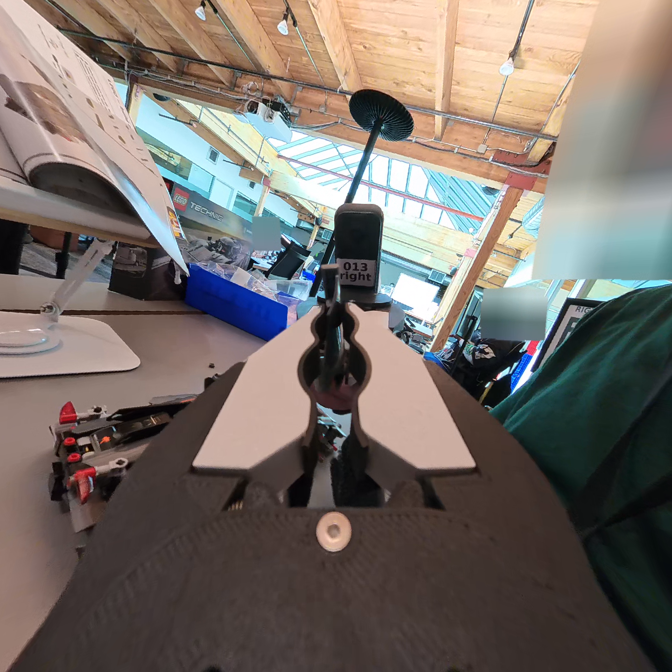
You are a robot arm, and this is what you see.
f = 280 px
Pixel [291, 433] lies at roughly 7.1 cm from the camera.
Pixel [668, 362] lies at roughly 22.7 cm from the camera.
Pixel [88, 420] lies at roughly 20.9 cm from the camera.
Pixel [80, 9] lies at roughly 432.2 cm from the camera.
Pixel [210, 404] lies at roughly 7.9 cm from the camera.
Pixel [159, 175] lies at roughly 48.3 cm from the camera.
